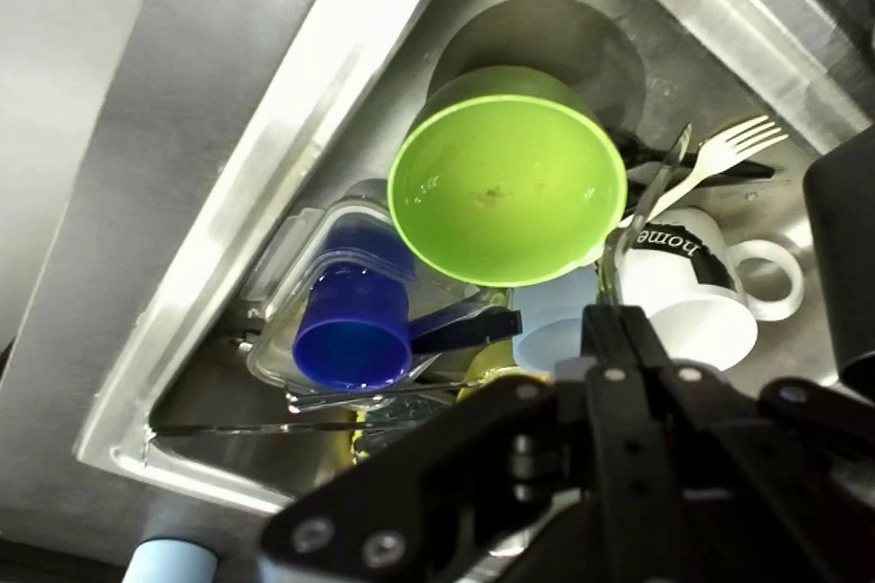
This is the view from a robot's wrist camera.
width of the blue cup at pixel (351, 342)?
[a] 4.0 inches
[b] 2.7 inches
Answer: b
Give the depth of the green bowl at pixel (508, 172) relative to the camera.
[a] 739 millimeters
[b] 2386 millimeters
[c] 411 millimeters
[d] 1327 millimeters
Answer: c
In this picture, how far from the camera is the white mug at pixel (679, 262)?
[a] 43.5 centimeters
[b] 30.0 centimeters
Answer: a
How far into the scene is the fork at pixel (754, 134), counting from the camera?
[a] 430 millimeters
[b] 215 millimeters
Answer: a
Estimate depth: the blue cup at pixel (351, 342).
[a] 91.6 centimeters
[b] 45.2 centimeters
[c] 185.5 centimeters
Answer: b
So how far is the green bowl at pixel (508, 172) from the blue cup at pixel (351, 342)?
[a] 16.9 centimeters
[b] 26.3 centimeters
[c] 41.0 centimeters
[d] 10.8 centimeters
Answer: a
